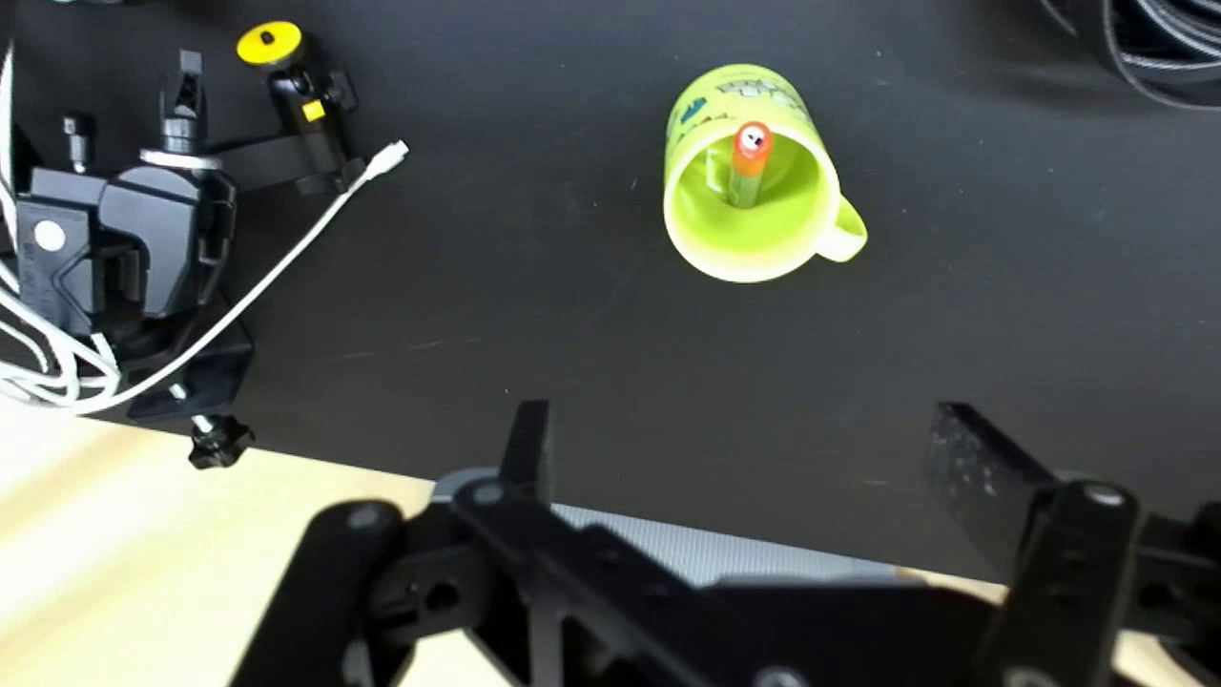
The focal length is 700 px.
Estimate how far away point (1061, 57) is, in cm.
38.6
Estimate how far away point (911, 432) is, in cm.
56.1
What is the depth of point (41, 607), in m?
0.639
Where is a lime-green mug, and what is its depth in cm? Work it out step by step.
Pixel: (752, 244)
Edges: (693, 82), (787, 272)
Size in the image = sqrt((787 - 693)^2 + (272 - 82)^2) = 212 px
True size: about 12.0 cm
Distance = focal length * true size / size in the image = 700 * 12.0 / 212 = 39.6 cm
